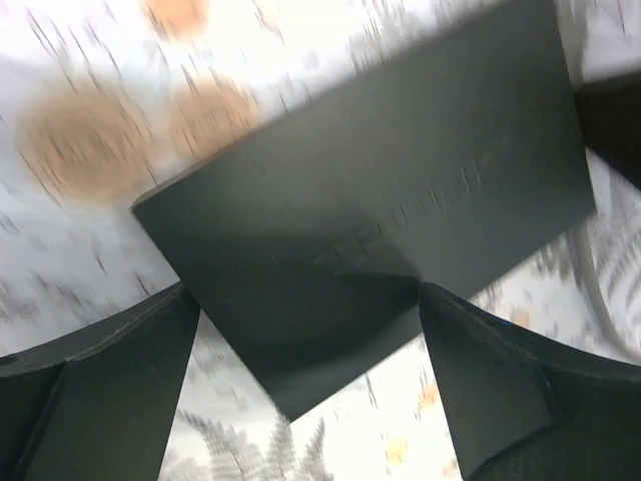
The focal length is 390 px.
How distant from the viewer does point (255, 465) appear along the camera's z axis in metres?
0.182

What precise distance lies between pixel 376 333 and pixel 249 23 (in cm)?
12.1

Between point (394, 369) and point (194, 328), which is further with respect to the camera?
point (394, 369)

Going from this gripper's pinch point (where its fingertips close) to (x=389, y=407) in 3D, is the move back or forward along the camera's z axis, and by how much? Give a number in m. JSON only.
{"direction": "forward", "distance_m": 0.047}

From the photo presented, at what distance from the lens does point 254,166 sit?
124 mm

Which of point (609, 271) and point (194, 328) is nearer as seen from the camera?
point (194, 328)

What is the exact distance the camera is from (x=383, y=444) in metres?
0.202

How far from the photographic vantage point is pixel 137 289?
0.145 m

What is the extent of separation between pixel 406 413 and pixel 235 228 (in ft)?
0.454

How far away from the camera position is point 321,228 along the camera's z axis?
135 millimetres

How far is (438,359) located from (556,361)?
0.181 feet

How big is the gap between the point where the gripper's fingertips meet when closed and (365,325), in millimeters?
25

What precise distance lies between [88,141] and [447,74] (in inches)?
4.86

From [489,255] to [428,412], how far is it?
0.096m

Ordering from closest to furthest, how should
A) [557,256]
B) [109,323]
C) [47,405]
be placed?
1. [47,405]
2. [109,323]
3. [557,256]

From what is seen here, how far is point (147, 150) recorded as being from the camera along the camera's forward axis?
13.4cm

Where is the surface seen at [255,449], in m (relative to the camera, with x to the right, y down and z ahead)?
(-0.026, 0.094, 0.180)

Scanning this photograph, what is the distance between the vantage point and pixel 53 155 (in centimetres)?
12.6

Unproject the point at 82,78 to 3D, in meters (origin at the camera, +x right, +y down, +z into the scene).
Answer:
(-0.073, -0.052, 0.123)

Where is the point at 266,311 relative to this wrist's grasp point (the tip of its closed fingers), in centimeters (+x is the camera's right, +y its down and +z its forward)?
(-1.5, 0.5, -1.2)

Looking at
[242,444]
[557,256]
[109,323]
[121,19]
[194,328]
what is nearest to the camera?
[109,323]

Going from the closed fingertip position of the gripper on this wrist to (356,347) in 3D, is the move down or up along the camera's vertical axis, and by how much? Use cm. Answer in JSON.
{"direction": "down", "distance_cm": 2.2}

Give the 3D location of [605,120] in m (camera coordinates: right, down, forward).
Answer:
(0.114, -0.048, 0.151)

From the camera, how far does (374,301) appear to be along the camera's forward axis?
149 mm

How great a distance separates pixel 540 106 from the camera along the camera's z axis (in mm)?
150

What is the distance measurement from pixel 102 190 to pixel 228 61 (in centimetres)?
6.2
